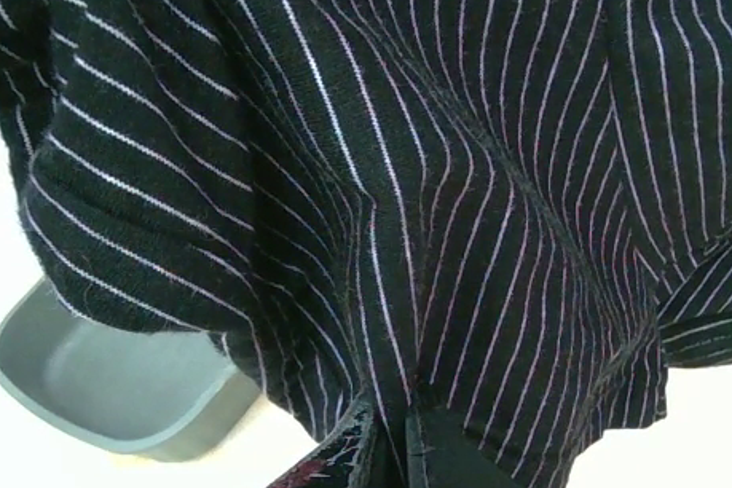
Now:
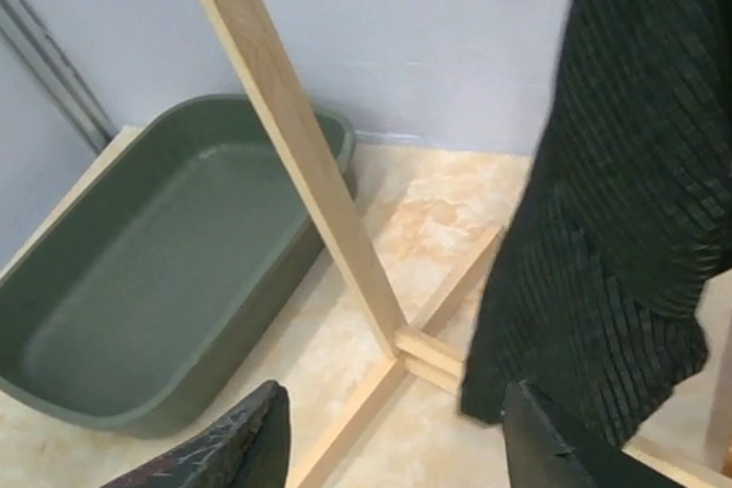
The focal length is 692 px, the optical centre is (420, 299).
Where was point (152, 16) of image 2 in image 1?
hidden
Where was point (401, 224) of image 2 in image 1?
hidden
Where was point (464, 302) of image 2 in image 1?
hidden
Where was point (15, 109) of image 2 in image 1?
hidden
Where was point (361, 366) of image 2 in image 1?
hidden
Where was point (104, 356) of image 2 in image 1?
[127, 377]
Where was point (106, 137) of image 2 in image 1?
hidden
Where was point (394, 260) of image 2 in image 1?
hidden
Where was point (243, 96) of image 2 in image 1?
hidden
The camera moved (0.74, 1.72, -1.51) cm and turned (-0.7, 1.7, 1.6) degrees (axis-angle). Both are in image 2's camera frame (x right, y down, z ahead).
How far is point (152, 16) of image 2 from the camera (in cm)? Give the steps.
Same point in image 1: hidden, so can't triangulate
Depth ≈ 68.6 cm
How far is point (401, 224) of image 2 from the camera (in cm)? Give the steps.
Same point in image 1: hidden, so can't triangulate
Depth ≈ 61.9 cm
